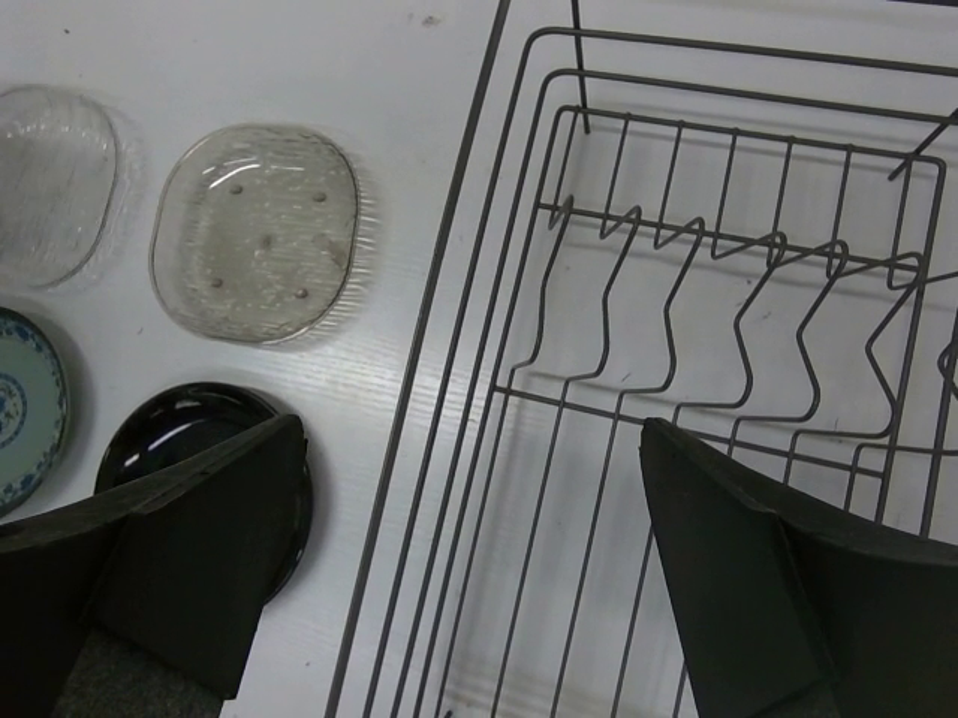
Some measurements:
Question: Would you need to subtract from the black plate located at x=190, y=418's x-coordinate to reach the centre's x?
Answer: No.

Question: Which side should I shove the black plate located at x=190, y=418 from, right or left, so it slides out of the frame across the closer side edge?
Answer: Right.

